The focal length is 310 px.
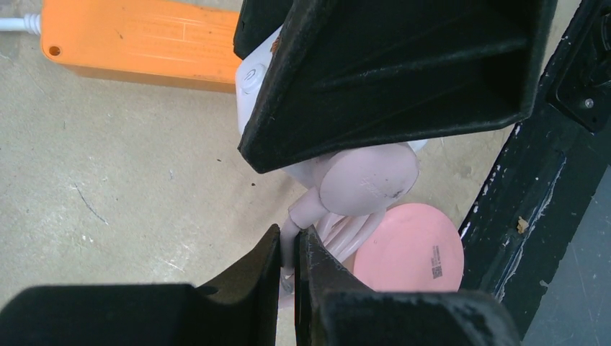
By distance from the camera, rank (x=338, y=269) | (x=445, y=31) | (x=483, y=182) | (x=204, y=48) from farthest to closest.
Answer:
(x=483, y=182) > (x=204, y=48) > (x=338, y=269) > (x=445, y=31)

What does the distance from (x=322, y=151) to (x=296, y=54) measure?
0.098ft

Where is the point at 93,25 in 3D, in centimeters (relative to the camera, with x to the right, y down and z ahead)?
(-13.4, -9.3, 18.9)

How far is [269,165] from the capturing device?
0.330ft

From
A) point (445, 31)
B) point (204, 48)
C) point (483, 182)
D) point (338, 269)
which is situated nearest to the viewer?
point (445, 31)

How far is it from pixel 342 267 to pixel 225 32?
0.597 ft

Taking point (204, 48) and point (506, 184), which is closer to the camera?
point (204, 48)

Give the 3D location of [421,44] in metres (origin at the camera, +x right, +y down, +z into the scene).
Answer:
(0.026, -0.031, 0.072)

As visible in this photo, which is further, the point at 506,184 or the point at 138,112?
the point at 506,184

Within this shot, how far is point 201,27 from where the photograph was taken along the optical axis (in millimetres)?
204

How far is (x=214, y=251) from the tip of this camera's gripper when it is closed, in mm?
115

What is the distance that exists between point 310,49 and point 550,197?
338mm

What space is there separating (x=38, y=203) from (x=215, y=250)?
0.403 feet

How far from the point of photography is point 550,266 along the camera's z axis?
11.96 inches

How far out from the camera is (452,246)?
0.255 metres

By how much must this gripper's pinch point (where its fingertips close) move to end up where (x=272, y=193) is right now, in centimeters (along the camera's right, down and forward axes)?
(-2.2, -1.0, 9.8)

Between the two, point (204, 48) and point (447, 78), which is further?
point (204, 48)

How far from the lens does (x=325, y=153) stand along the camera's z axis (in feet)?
0.307

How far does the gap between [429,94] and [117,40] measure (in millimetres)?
199

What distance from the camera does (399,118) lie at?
0.283 ft

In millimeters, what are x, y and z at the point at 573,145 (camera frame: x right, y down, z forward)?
(270, -31, 313)

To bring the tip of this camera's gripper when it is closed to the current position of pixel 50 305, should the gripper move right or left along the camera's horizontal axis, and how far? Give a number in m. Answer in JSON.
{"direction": "left", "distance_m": 0.019}

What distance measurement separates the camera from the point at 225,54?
20.8 cm

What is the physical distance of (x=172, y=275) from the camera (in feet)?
0.755

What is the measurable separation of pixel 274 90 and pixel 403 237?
19.6 centimetres

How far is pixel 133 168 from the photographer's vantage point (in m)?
0.223

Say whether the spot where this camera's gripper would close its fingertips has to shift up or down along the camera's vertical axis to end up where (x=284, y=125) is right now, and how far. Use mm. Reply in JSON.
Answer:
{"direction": "up", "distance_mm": 39}
